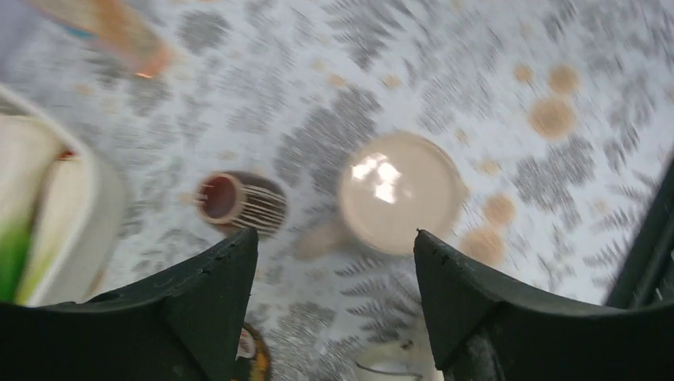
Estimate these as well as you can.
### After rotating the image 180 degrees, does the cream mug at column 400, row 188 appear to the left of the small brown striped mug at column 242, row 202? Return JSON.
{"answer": "yes"}

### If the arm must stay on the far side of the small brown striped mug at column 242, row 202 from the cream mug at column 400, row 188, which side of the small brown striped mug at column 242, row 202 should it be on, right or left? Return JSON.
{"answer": "left"}

